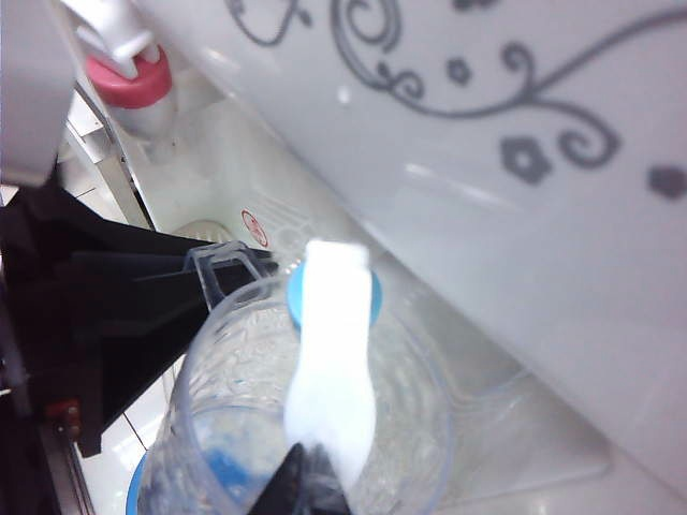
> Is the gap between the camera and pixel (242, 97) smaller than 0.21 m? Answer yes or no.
Yes.
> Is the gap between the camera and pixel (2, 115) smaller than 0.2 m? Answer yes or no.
Yes.
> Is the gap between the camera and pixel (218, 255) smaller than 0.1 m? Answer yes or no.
No.
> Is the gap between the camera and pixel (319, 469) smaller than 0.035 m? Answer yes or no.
No.
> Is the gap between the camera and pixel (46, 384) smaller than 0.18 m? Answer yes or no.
Yes.
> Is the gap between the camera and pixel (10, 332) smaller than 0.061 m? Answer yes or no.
No.
